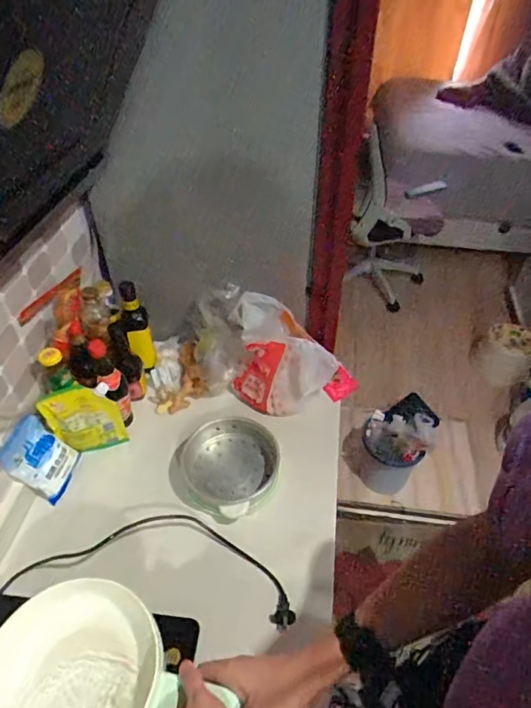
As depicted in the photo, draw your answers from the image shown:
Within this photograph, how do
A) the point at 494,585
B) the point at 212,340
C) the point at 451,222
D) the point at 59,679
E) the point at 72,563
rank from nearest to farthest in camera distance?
the point at 494,585 < the point at 59,679 < the point at 72,563 < the point at 212,340 < the point at 451,222

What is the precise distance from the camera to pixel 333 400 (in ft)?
3.63

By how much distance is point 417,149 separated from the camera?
1.76 m

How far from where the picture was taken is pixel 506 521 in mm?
451

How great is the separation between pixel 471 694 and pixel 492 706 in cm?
1.8

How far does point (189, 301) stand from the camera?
1.20m

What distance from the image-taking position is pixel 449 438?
79.88 inches

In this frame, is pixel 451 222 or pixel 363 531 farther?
pixel 451 222

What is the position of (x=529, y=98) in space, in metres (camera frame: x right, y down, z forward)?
(1.205, -1.170, 2.191)

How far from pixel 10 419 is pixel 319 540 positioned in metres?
0.60

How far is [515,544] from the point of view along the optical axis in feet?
1.47

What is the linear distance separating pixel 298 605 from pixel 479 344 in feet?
4.82

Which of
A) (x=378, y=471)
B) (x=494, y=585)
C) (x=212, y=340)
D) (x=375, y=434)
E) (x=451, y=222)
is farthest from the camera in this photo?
(x=451, y=222)

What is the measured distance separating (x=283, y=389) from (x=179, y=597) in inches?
17.54

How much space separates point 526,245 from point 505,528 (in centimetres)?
237.8

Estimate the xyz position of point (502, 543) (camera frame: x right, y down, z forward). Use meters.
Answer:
(0.224, 0.179, 0.454)

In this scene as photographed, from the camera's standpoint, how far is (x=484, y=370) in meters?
1.96

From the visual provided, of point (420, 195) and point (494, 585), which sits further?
point (420, 195)

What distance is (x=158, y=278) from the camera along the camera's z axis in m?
1.16

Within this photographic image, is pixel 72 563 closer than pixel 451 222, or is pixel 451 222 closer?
pixel 72 563

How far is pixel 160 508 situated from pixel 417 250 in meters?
2.06

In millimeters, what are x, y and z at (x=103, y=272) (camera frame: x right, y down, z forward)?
(-368, -185, 1088)

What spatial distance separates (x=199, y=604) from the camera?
2.774 feet
